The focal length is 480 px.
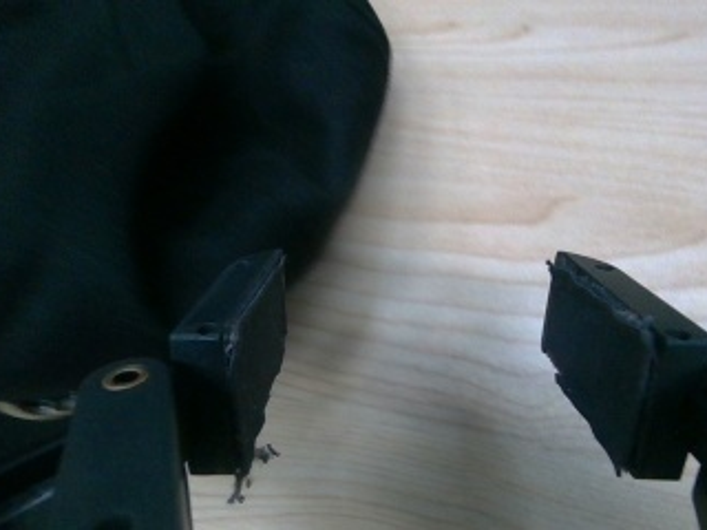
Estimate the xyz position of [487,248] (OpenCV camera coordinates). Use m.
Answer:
(0.045, -0.006, 0.161)

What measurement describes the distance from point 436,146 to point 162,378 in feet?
0.48

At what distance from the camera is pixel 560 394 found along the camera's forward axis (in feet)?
0.44

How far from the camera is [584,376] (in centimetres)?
8.5

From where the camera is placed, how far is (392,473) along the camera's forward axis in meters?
0.13

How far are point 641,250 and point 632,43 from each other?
0.11 metres

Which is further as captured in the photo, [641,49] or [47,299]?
[641,49]

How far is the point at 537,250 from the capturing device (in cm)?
15.8

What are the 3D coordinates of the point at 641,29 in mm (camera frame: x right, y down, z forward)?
(127, -104, 206)

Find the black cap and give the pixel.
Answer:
(100, 166)

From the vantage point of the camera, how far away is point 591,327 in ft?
0.27

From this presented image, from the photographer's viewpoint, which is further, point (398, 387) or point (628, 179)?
point (628, 179)

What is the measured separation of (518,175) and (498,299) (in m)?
0.05

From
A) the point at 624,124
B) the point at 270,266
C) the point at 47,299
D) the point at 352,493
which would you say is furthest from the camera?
the point at 624,124

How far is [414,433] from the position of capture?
0.440ft

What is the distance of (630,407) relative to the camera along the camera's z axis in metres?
0.07

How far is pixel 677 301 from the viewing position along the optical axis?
0.14 meters

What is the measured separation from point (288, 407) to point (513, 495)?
0.07 m
